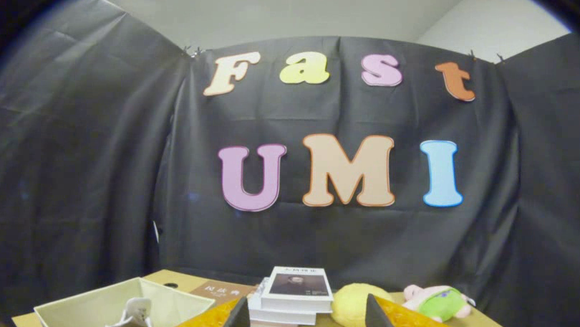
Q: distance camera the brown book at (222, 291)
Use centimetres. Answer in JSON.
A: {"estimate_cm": 54.2}
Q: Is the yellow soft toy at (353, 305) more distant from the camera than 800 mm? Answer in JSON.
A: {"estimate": false}
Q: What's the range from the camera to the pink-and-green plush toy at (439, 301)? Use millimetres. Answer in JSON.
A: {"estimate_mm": 358}
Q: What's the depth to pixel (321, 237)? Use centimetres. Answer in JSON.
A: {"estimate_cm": 86.0}
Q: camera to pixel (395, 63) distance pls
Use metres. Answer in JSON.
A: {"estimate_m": 1.003}
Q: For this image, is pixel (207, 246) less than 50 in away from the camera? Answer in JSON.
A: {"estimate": true}
